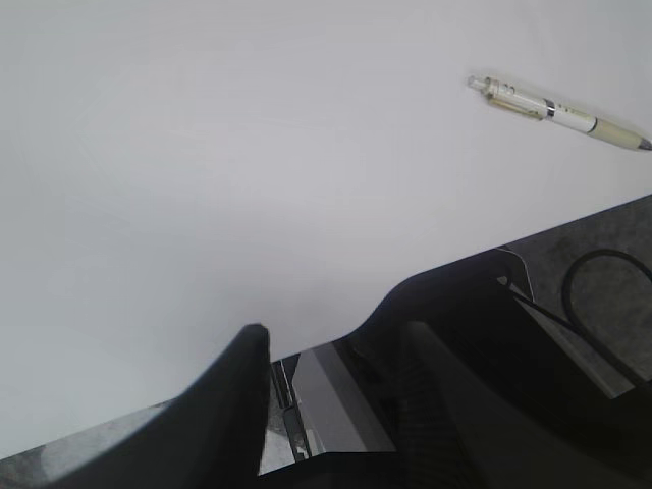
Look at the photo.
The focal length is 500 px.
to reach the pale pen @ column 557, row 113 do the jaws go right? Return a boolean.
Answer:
true
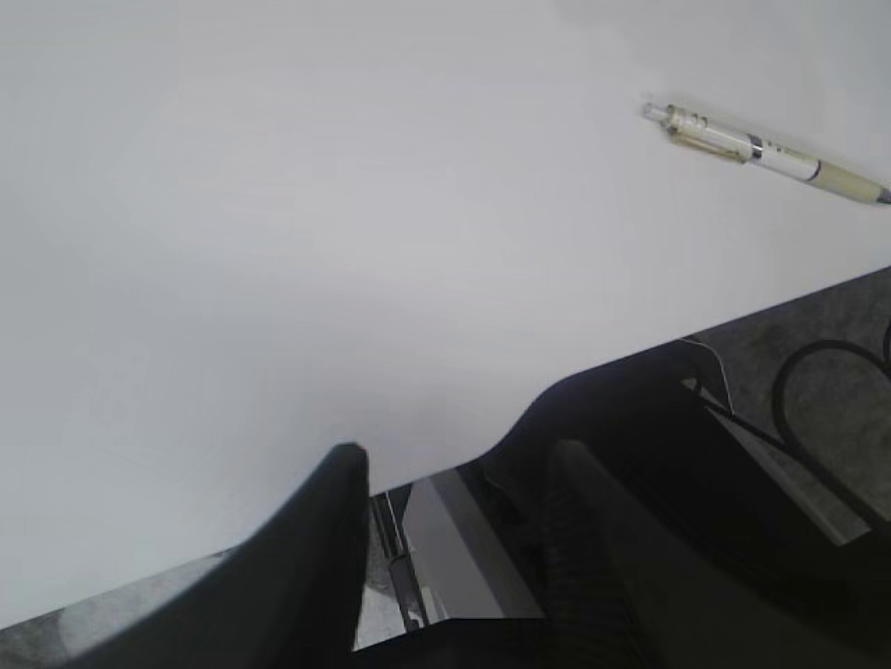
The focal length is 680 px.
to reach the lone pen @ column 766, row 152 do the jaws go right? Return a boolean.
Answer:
true
